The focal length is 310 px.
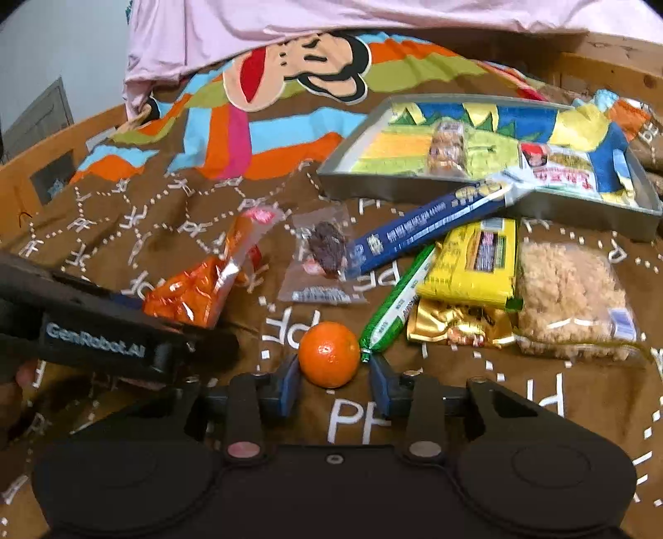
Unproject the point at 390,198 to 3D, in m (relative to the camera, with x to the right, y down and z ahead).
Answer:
(0.052, -0.084, 0.284)

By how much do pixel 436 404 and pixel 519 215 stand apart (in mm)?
217

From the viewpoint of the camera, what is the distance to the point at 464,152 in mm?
284

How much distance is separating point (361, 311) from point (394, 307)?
0.02 meters

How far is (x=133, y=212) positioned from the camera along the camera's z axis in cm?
29.7

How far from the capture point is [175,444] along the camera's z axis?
53mm

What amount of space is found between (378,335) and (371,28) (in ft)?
2.21

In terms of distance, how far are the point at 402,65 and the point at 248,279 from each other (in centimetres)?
49.7

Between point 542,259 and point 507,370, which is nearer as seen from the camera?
point 507,370

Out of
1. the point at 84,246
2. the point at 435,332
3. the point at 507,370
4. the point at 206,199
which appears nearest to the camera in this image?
the point at 507,370

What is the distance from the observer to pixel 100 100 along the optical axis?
84.0 cm

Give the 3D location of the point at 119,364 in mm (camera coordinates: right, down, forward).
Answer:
(-67, 24, 78)

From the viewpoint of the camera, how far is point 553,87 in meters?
0.35

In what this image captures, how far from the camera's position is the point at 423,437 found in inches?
2.38

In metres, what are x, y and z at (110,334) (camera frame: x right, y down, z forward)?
(-0.068, 0.015, 0.075)

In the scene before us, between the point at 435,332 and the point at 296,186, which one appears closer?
the point at 435,332

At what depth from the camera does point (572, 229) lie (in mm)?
196

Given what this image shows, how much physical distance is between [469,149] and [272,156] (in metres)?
0.27

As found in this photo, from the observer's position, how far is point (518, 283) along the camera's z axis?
15.9 centimetres

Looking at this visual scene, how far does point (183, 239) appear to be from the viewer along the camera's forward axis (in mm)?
282

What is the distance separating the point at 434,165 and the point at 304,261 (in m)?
0.16

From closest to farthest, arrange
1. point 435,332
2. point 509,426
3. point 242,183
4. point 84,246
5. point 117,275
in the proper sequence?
point 509,426 < point 435,332 < point 117,275 < point 84,246 < point 242,183

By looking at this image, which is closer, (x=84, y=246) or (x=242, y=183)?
(x=84, y=246)
